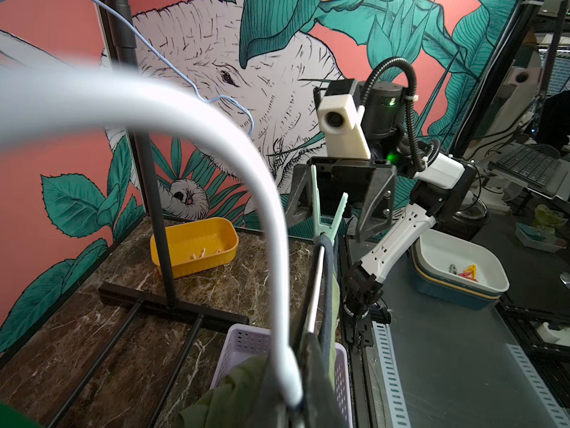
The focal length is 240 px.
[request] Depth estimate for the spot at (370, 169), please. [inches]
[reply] ~10.1 inches.
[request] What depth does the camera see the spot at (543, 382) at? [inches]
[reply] ~23.4 inches.
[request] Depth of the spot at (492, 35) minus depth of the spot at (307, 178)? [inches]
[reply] ~11.0 inches.
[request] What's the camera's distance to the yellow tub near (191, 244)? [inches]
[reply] ~31.9 inches.
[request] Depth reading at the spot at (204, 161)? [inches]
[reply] ~33.4 inches.
